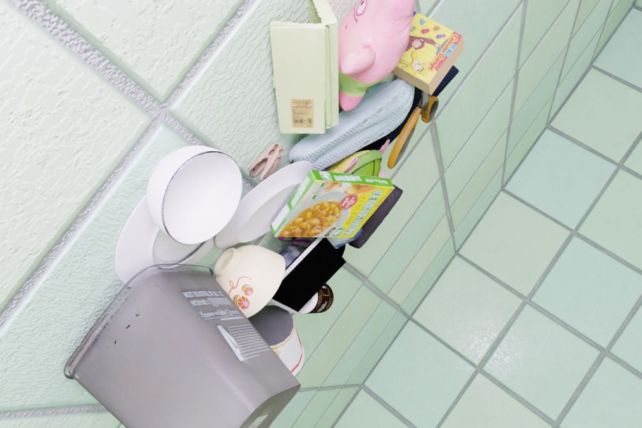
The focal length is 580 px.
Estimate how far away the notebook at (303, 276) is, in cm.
108.5
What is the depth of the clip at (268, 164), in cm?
83.2
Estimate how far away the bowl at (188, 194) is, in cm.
66.9
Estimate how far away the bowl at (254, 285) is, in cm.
90.3
